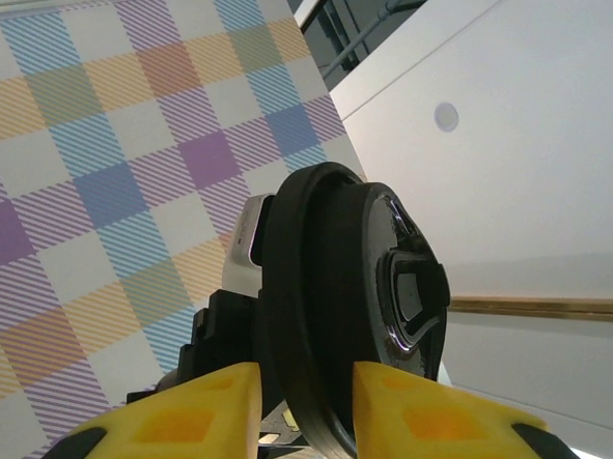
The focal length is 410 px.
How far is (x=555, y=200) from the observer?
1.692m

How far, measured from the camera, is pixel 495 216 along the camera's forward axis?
1.960 metres

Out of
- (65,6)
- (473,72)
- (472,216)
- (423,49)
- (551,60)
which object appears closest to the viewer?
(65,6)

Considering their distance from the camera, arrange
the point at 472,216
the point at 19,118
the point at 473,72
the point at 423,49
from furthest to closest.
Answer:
the point at 472,216
the point at 423,49
the point at 473,72
the point at 19,118

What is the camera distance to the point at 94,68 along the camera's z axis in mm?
669

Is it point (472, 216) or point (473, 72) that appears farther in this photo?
point (472, 216)

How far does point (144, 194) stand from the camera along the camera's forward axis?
67.8 cm

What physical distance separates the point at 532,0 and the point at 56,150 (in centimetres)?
164.6

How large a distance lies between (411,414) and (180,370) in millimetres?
147

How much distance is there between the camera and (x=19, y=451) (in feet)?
1.853

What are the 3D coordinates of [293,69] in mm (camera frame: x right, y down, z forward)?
(-27, -321, 818)

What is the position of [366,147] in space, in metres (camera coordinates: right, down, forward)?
(0.379, -0.515, 2.569)

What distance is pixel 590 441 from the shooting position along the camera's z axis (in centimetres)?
195.2

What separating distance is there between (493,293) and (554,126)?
92.5 cm

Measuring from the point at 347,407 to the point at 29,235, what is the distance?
0.659 metres

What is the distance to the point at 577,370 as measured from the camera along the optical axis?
1.878m

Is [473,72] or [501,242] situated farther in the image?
[501,242]

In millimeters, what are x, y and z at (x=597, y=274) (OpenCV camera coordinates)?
(1190, 183, 1657)

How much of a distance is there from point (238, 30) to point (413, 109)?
5.058 feet

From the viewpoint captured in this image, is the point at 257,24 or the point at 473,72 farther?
the point at 473,72

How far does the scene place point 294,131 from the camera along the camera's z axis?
2.632 feet

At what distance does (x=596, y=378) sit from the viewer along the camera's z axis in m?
1.813

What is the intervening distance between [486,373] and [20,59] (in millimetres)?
2573
